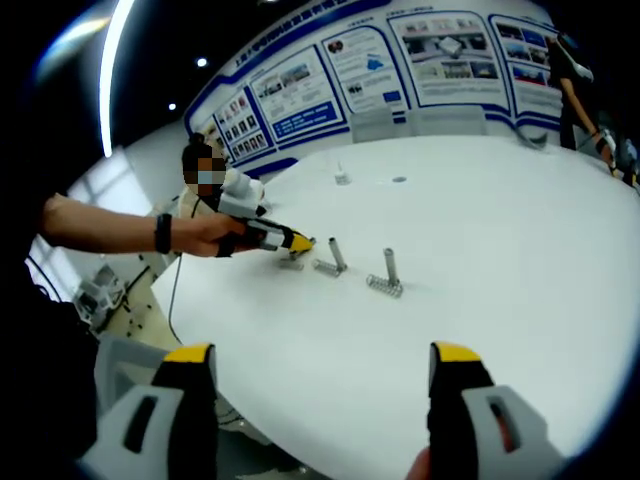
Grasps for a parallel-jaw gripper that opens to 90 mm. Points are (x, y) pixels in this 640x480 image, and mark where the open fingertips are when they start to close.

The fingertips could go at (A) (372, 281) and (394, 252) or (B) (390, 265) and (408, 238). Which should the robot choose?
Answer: A

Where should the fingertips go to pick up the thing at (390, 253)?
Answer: [[377, 261], [400, 280]]

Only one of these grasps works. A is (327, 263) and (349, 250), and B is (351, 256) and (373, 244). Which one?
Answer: A

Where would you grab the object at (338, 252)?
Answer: [[321, 261], [354, 250]]

